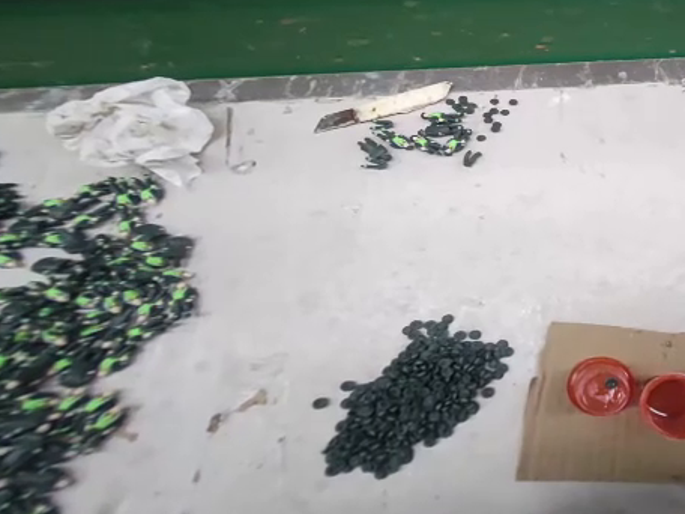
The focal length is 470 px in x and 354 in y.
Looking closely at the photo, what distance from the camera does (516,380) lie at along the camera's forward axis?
28.3 cm

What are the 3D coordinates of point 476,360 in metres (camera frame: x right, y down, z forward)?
(0.072, 0.081, 0.291)

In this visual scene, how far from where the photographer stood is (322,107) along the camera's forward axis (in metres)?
0.390

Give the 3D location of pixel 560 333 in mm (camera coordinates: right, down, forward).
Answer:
(119, 66, 276)

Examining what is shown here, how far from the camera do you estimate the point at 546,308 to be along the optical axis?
28.4cm

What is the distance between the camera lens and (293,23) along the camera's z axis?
446 mm

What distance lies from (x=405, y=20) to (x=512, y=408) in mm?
409

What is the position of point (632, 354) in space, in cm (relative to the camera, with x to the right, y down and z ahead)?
(15.5, 8.3, 25.4)

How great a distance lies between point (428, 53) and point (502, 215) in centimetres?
20.2

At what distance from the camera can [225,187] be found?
402mm

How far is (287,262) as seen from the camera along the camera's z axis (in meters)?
0.366

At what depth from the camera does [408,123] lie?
13.99 inches

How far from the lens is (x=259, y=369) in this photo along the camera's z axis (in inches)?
13.79

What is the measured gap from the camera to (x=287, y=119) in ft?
1.308
